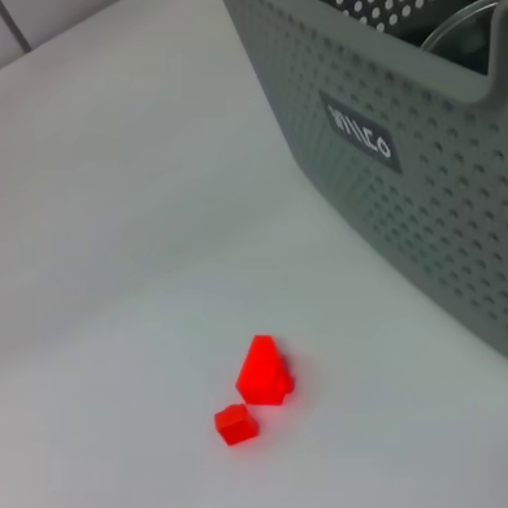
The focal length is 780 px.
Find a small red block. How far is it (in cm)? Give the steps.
Pixel: (235, 424)
Edge pixels: (227, 407), (244, 439)
Size in pixels = sqrt((244 - 227)**2 + (439 - 407)**2) = 36 px
Real size ~ 1.7 cm
Depth = focal length * real size / size in pixels = 780 * 1.7 / 36 = 36.8 cm
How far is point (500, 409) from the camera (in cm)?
32.4
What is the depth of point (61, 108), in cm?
64.7
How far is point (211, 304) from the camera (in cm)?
43.0
